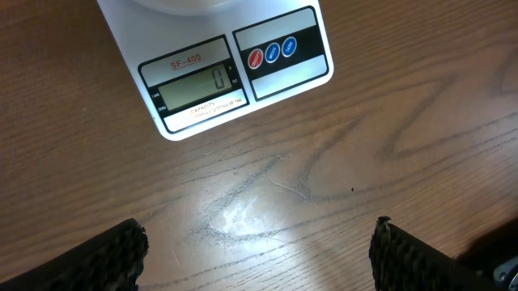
Moving forward 320 mm along where it's aimed, does the hand stay short of the scale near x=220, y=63?
A) No B) Yes
Answer: A) No
Is the scale left or right of the gripper, and by how much?
A) left: 30 mm B) right: 30 mm
Answer: A) left: 30 mm
How far up or down in the gripper frame must the TCP shift to be aligned with the scale?
A) up: 41 mm B) down: 41 mm
Answer: A) up: 41 mm
